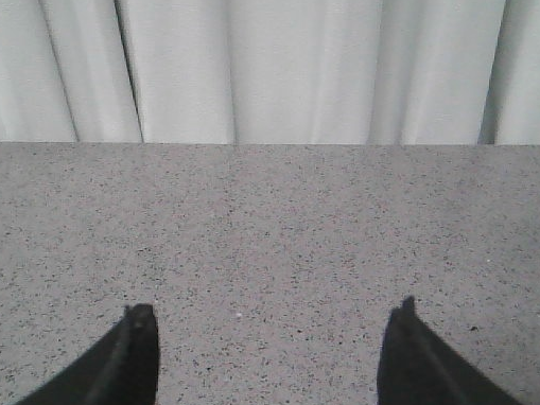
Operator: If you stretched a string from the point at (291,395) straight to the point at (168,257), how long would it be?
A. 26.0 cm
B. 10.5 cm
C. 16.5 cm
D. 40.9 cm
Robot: C
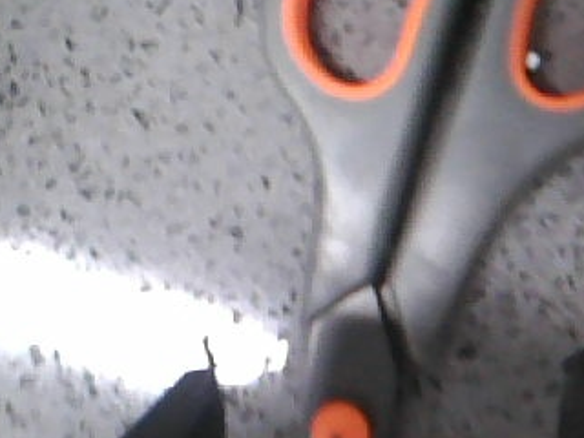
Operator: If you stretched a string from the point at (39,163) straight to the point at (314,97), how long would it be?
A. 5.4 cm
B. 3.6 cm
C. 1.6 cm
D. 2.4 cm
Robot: A
